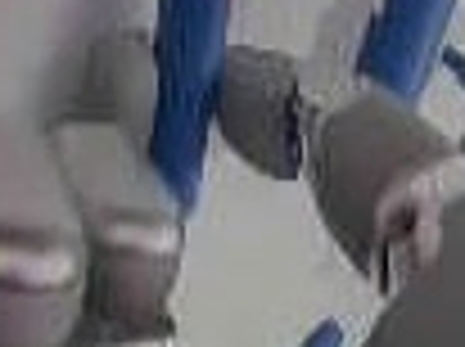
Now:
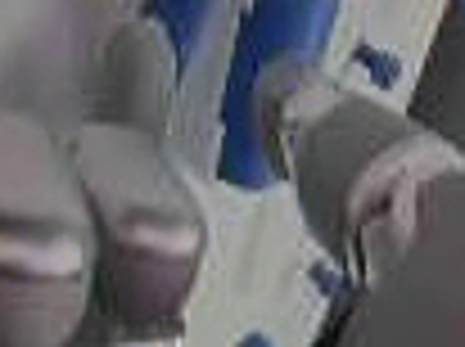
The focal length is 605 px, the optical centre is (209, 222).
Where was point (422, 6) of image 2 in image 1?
out of view
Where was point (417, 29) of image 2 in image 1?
out of view
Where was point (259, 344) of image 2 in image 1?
[333, 331]
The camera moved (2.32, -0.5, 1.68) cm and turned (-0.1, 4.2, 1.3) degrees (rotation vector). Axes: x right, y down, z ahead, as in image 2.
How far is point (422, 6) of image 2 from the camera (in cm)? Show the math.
In image 1: out of view, so can't triangulate
Depth ≈ 30.2 cm
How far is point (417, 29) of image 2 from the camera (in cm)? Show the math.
In image 1: out of view, so can't triangulate
Depth ≈ 31.6 cm
